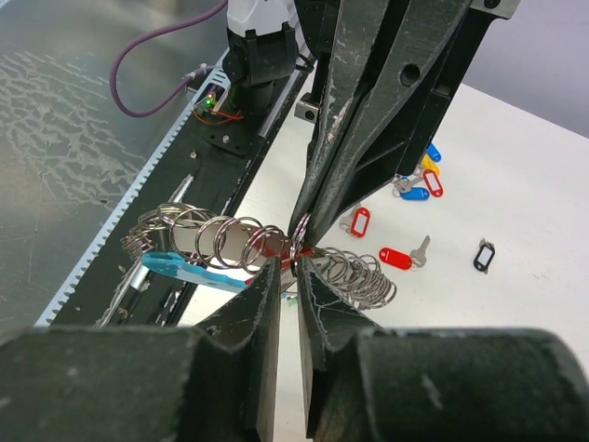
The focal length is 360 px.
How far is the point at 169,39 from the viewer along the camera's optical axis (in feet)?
1.969

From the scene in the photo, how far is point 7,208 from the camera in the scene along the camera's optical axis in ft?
1.451

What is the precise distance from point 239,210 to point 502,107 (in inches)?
21.19

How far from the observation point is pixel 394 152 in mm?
189

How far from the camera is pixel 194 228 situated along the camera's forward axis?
0.147 meters

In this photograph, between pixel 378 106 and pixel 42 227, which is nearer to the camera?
pixel 378 106

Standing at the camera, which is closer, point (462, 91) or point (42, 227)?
point (42, 227)

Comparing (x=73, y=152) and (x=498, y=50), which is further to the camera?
(x=498, y=50)

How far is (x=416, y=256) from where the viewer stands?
0.518m

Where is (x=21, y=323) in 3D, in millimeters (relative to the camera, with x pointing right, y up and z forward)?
(-301, -113, 397)

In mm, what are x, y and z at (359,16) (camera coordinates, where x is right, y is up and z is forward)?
(27, 83, 147)

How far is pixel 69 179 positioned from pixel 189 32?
0.324 meters

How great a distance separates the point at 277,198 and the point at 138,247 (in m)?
0.366

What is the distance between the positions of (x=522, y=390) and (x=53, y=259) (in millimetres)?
503

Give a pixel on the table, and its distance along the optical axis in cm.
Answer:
[517, 183], 60.9 cm

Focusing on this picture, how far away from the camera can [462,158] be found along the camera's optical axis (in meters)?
0.610

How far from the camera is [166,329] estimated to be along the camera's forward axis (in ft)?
0.115

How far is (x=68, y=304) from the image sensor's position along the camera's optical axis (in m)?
0.410
